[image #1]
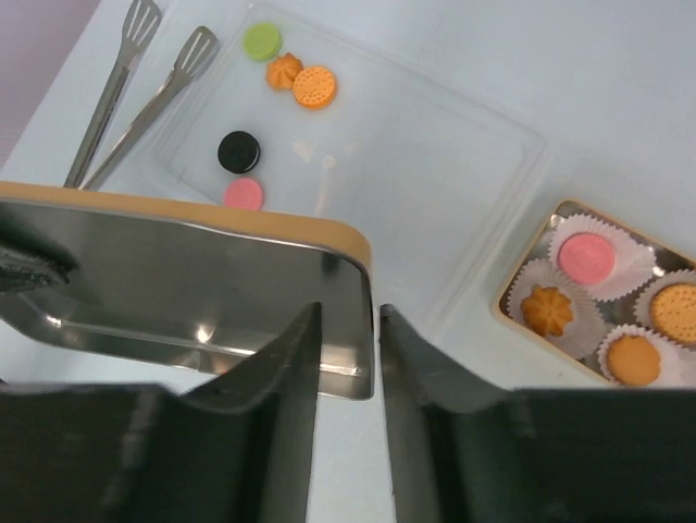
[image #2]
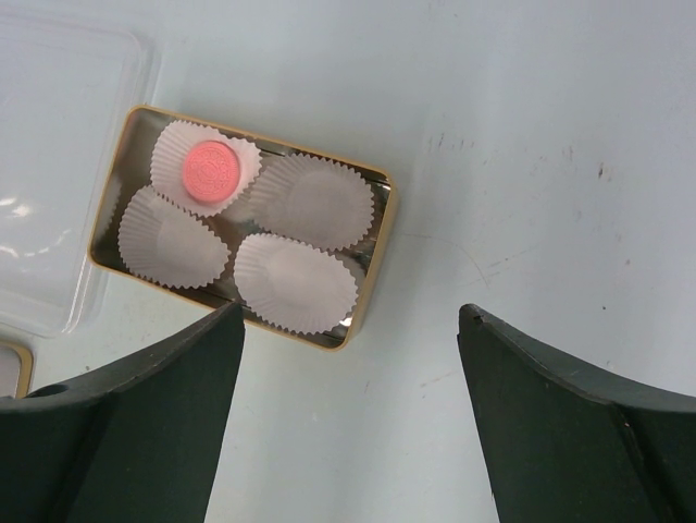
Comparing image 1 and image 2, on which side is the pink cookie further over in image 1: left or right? right
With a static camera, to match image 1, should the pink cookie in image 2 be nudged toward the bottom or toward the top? toward the bottom
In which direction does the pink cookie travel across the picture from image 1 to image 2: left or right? left
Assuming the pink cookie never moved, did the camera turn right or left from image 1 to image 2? right
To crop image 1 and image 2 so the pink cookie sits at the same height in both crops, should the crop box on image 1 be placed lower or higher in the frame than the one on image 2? lower
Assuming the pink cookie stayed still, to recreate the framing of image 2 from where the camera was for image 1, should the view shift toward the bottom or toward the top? toward the bottom
